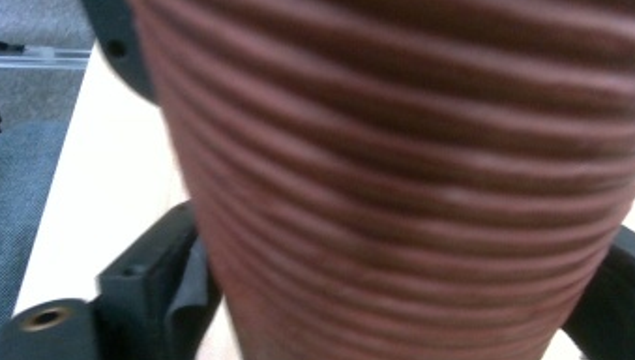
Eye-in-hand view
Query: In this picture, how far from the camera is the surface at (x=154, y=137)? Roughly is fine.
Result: 205 millimetres
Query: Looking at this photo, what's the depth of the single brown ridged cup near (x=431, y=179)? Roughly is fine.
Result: 43 millimetres
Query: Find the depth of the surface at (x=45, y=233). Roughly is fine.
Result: 166 millimetres
